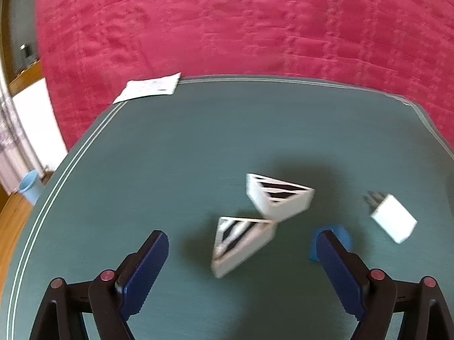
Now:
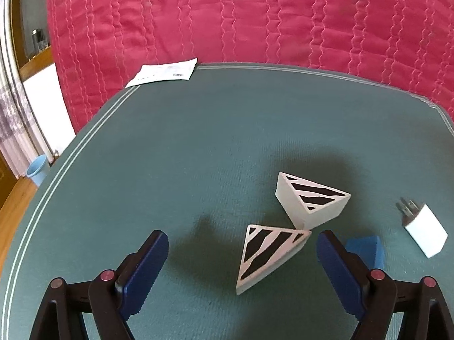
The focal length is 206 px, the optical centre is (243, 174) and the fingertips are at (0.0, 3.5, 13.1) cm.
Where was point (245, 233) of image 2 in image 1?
[217, 223]
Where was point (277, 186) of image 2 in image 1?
[246, 185]
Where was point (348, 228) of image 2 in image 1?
[316, 220]
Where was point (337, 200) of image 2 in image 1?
[300, 194]
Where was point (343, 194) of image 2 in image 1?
[305, 189]
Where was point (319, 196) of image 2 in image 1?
[284, 191]
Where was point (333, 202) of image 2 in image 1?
[297, 196]
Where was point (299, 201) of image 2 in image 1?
[265, 196]
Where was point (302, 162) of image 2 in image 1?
[273, 164]
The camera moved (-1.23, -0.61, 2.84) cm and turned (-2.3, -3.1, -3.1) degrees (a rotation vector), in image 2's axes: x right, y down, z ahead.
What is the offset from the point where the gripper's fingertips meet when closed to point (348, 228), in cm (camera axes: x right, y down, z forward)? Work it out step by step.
Match in image 1: (316, 220)
Lens distortion: too large to triangulate
Depth by eye ≈ 15.4 cm
Right of the camera ≈ 8.8 cm
Down from the camera ≈ 4.6 cm
Offset = (right, down, depth) − fingertips = (8.8, 4.6, 15.4) − (0.0, 3.5, 13.1) = (8.8, 1.1, 2.3) cm
Would the fingertips close on that exact spot? no
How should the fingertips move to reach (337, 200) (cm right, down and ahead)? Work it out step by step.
Match in image 1: (300, 194)
Lens distortion: too large to triangulate
Depth by eye ≈ 13.7 cm
Right of the camera ≈ 6.7 cm
Down from the camera ≈ 1.9 cm
Offset = (right, down, depth) − fingertips = (6.7, 1.9, 13.7) − (0.0, 3.5, 13.1) = (6.7, -1.6, 0.6) cm
Would the fingertips close on that exact spot? no
